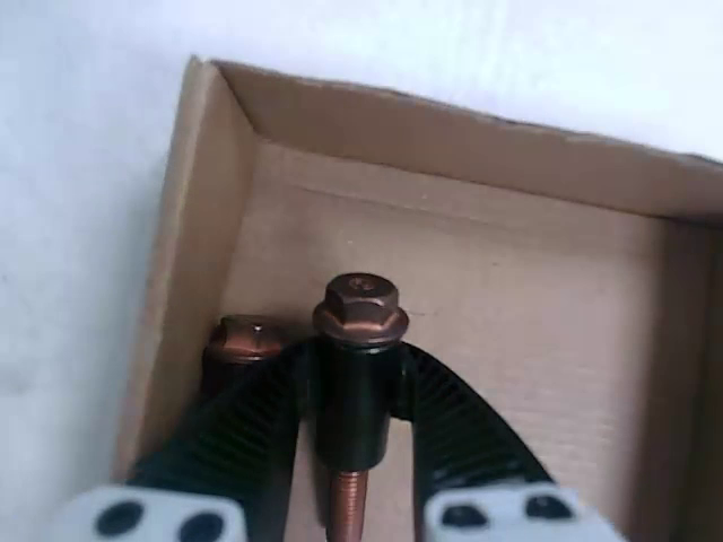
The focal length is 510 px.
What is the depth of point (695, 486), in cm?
14.9
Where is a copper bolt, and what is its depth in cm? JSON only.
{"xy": [360, 308], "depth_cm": 11.2}
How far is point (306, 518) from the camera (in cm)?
13.9
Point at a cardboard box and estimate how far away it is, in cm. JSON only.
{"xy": [452, 125], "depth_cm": 10.8}
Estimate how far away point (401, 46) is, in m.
0.14
